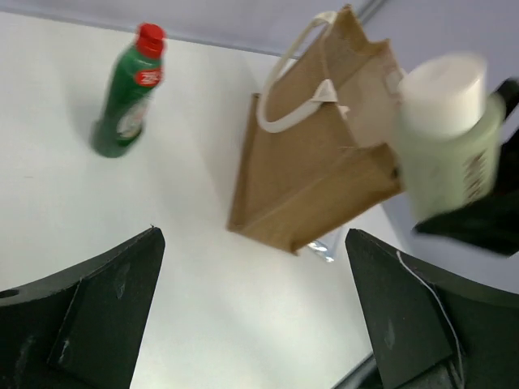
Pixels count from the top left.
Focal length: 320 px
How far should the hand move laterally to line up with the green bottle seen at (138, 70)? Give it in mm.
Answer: Close to 133 mm to the left.
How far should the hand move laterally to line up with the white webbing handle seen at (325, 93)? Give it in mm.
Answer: Close to 76 mm to the right.
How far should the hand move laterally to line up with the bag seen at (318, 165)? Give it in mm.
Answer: Close to 69 mm to the right.
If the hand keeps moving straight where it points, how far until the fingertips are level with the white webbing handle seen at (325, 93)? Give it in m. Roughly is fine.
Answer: Around 0.25 m to go.
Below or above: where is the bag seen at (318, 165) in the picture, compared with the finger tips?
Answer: The bag seen at (318, 165) appears above the finger tips in the picture.
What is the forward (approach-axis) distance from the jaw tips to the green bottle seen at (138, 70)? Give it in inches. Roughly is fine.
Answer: Around 10 in forward.
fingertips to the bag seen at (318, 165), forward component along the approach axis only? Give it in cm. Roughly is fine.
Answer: 19 cm forward.
